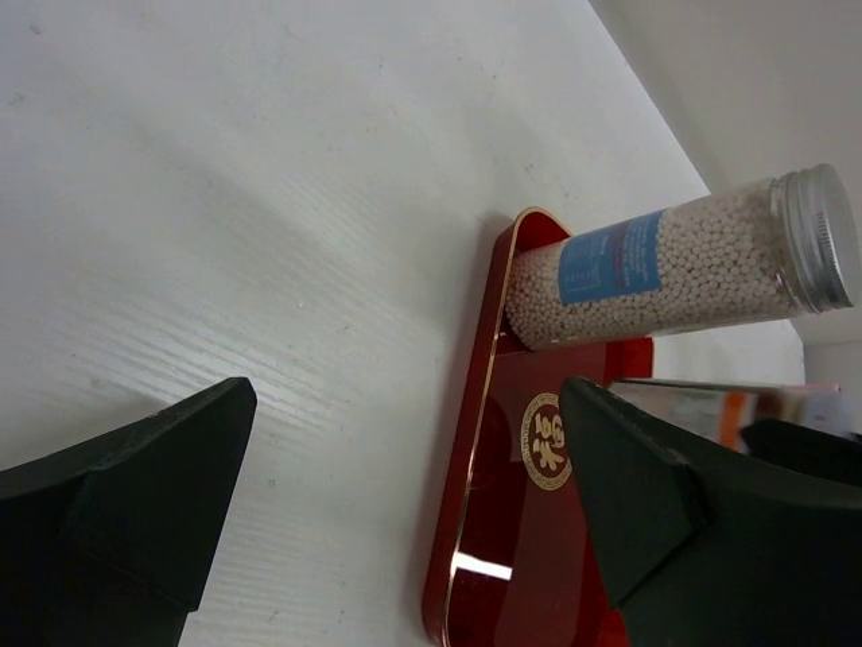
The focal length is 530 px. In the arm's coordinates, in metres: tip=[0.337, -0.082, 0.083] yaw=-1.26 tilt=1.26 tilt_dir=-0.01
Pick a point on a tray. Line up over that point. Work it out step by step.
Tray: at (513, 580)
Going straight down, the gripper lands at: (279, 408)
Offset right in the picture ~ 0.139 m
Offset up in the picture ~ -0.078 m
Picture right, in the arm's axes = (cos(yaw), sin(yaw)) = (cos(-1.26), sin(-1.26)) = (0.306, -0.952)
Picture up, in the arm's axes = (-sin(yaw), cos(yaw)) = (0.952, 0.306)
Move = offset right * picture right + offset up * picture up = 0.139 * (0.306, -0.952) + (-0.078) * (0.952, 0.306) = (-0.032, -0.156) m
Target = tip + move = (0.337, -0.082) + (-0.032, -0.156) = (0.305, -0.238) m
Distance to move = sqrt((-0.032)**2 + (-0.156)**2) = 0.159 m
Lined up already (within 0.02 m)? 0.159 >= 0.02, so no
